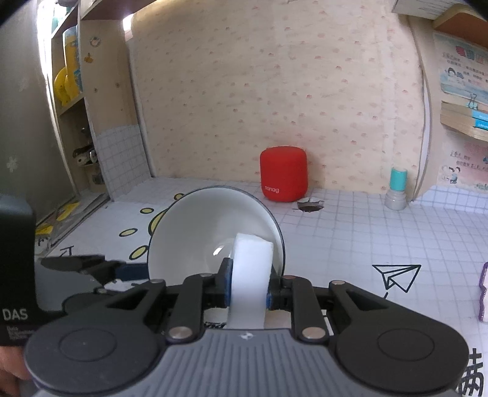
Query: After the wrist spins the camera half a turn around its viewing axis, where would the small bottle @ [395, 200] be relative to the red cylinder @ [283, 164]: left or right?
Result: Left
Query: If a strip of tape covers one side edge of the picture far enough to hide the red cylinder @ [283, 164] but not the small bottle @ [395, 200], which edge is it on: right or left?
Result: Left
